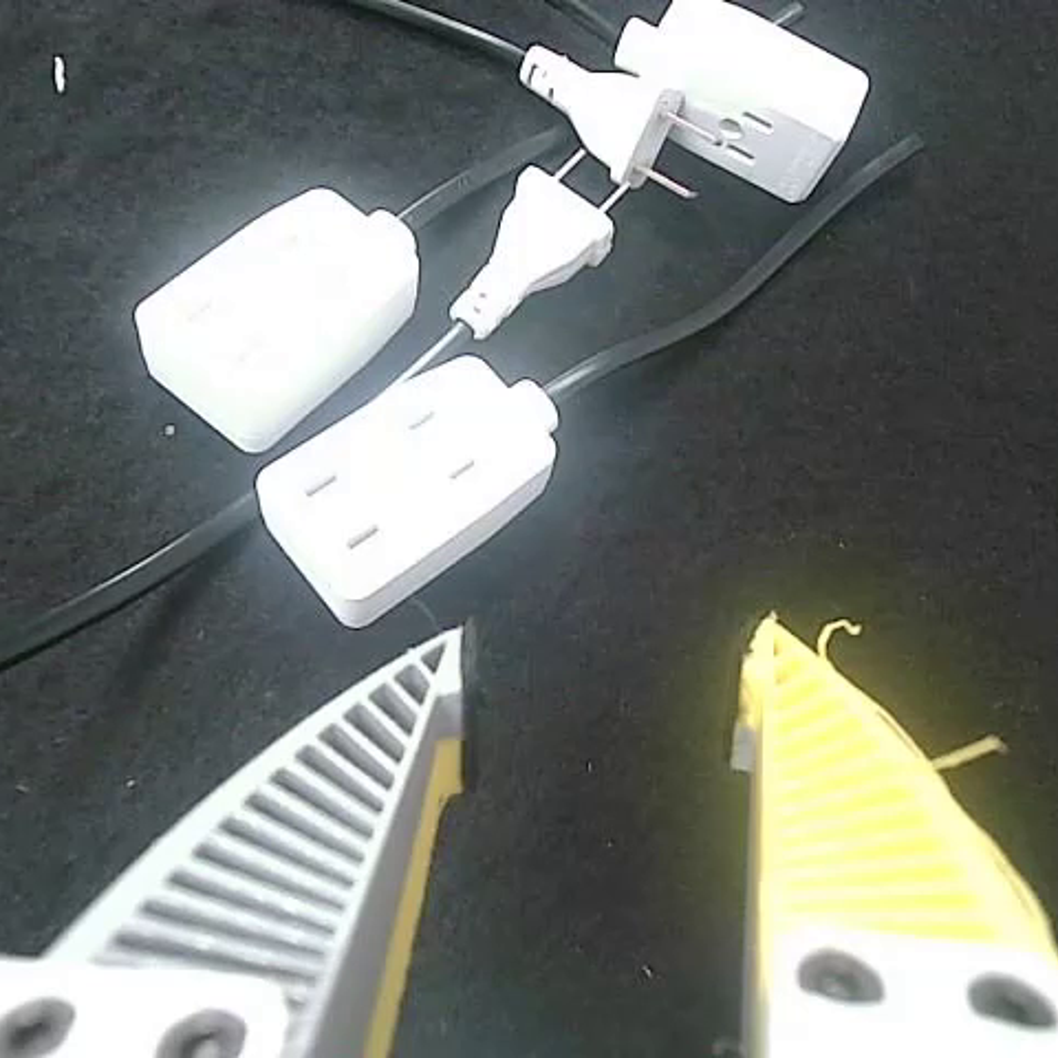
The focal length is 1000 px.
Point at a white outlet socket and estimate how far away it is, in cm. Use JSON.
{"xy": [406, 483], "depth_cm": 17.5}
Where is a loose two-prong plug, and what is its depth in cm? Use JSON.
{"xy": [598, 109], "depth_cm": 22.5}
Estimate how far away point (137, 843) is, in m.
0.161
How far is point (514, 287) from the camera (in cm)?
20.8
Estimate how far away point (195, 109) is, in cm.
22.1
